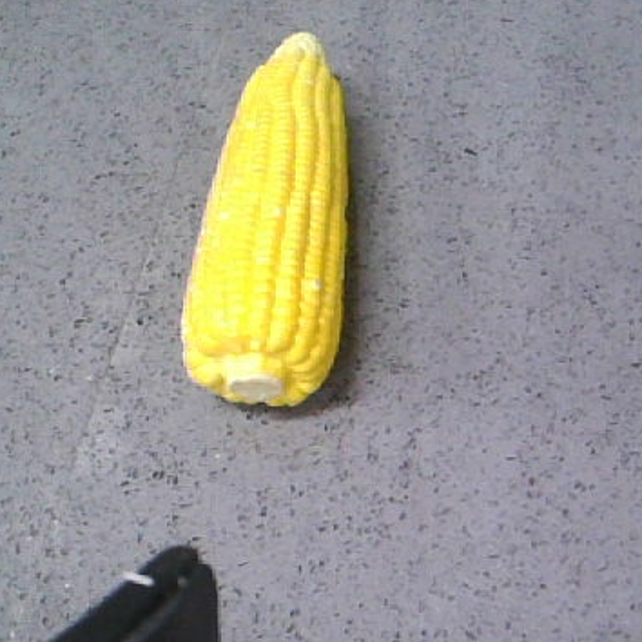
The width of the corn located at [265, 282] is 4.8 centimetres.
